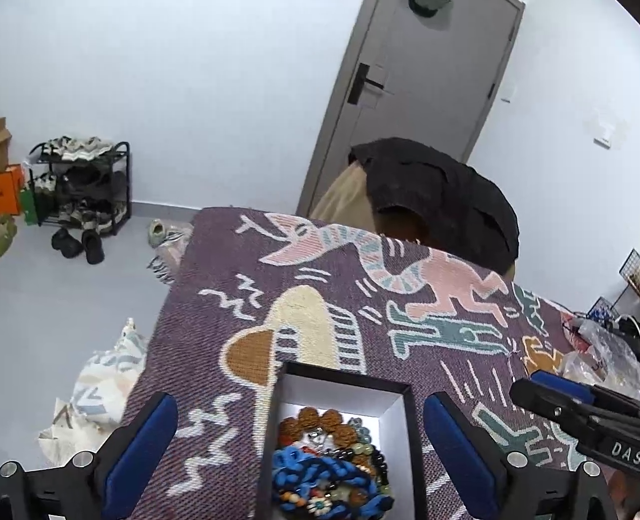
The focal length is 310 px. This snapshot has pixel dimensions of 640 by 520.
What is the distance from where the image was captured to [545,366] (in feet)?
1.31

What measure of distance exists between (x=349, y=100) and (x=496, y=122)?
0.84m

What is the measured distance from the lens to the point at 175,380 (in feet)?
0.69

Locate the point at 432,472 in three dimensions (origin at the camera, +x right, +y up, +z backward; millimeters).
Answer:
(106, -185, -213)

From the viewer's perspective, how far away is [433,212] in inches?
26.25

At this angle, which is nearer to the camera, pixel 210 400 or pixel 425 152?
pixel 210 400

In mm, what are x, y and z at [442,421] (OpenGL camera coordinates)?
(45, -55, -92)

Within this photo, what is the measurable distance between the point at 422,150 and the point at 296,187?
110.4 centimetres

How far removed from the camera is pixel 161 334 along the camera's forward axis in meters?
0.24

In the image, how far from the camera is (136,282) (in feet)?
4.08

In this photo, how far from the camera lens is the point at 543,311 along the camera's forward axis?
0.54m

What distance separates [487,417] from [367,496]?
21.3cm

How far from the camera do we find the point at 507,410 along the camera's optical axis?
30.1 centimetres

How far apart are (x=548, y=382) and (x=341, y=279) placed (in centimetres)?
28.8

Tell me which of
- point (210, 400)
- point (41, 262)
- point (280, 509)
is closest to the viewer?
point (280, 509)

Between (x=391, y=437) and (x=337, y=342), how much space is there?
12.2 cm

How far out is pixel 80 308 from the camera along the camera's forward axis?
3.334ft

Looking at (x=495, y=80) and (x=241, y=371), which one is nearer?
(x=241, y=371)

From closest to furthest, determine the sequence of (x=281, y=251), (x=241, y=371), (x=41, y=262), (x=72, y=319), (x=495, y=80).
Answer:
(x=241, y=371)
(x=281, y=251)
(x=72, y=319)
(x=41, y=262)
(x=495, y=80)

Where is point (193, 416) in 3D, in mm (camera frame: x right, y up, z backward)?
(-96, -117, -197)

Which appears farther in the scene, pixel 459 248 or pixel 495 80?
pixel 495 80

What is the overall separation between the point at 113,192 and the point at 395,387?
1703mm

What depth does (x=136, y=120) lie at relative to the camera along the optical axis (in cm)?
132.6
